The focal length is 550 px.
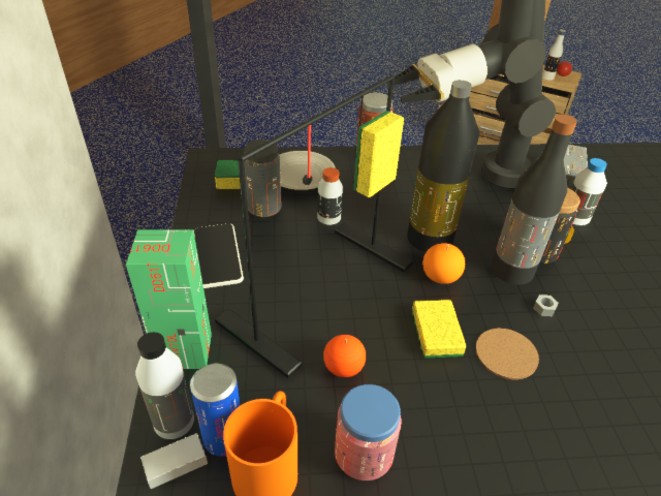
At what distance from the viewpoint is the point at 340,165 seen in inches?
48.02

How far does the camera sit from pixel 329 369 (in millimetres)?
786

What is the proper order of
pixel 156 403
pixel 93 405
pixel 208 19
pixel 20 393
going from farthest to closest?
1. pixel 208 19
2. pixel 93 405
3. pixel 20 393
4. pixel 156 403

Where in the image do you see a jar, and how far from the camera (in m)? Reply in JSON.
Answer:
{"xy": [367, 432], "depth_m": 0.624}

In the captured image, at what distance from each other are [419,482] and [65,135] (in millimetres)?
945

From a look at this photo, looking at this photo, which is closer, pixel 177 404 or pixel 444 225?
pixel 177 404

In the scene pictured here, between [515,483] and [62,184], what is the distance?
972mm

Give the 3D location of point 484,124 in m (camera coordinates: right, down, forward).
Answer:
(0.786, -0.628, 2.793)

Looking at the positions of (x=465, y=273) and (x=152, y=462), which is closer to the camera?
(x=152, y=462)

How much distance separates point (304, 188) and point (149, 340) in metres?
0.562

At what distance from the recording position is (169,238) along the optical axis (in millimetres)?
699

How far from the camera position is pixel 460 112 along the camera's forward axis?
0.848 m

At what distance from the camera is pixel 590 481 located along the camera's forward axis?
0.702m

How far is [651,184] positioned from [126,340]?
1361 millimetres

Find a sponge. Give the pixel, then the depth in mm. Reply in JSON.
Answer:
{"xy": [438, 329], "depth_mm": 848}

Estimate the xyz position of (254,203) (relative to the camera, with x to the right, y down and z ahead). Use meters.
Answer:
(-0.145, -0.086, 1.049)

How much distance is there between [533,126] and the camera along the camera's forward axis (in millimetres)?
1085

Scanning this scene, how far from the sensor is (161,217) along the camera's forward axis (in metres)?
2.504

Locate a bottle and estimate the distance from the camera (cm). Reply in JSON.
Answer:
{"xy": [589, 189], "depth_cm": 103.7}

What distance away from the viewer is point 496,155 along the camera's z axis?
3.875 feet
